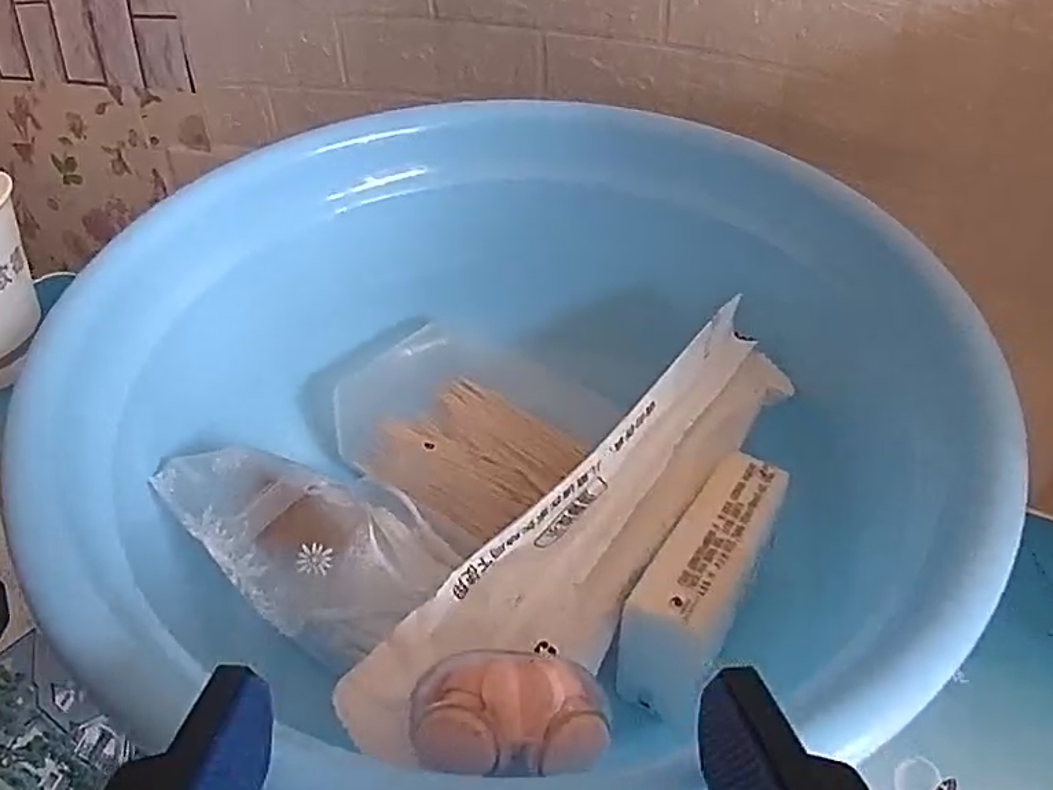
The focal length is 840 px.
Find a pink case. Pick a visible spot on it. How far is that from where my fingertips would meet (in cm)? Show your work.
Where the fingertips would meet: at (491, 690), depth: about 12.9 cm
Pink case: at (512, 715), depth: about 15.7 cm
Ahead = object depth - fingertip depth = 15.7 - 12.9 = 2.8 cm
Right of the fingertips: about 0.4 cm
Down from the fingertips: about 1.3 cm
Straight-line distance = sqrt(ahead^2 + right^2 + down^2) = sqrt(2.8^2 + 0.4^2 + 1.3^2) = 3.1 cm
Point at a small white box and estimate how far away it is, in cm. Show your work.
Position in the image: (711, 566)
Opposite edges: (650, 563), (740, 602)
Apparent span = sqrt((740 - 650)^2 + (602 - 563)^2) = 98 px
Actual span: about 2.5 cm
Distance = focal length * actual span / apparent span = 840 * 2.5 / 98 = 21.4 cm
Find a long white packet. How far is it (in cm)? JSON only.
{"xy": [622, 477], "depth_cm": 23.1}
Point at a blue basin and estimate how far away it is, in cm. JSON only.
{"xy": [965, 395], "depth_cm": 18.3}
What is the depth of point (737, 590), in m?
0.203
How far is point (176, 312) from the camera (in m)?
0.243
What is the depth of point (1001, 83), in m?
0.484
